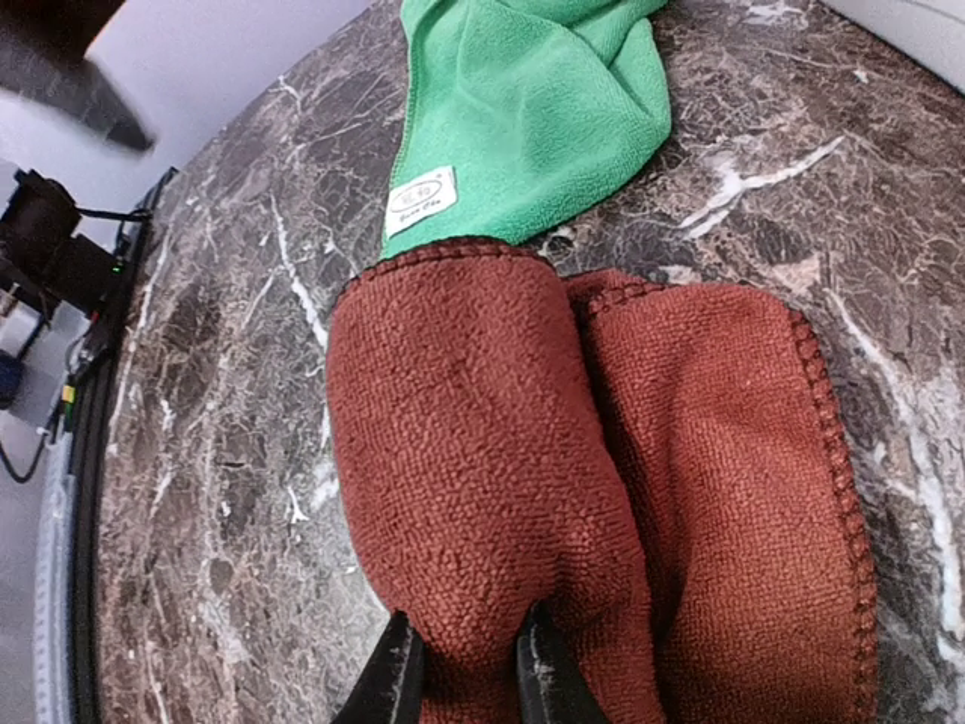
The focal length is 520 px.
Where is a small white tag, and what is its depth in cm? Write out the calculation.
Pixel: (427, 195)
Edges: (386, 216), (455, 181)
Span in the image = sqrt((455 - 386)**2 + (216 - 181)**2) = 77 px
Real span ~ 3.3 cm
Distance = focal length * real span / span in the image = 520 * 3.3 / 77 = 22.3 cm
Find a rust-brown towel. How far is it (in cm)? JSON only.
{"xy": [591, 504], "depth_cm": 8.8}
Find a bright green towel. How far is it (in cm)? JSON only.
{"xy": [537, 97], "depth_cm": 18.2}
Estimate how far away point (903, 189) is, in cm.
11.3
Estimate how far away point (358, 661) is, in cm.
13.7
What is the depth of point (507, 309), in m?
0.107
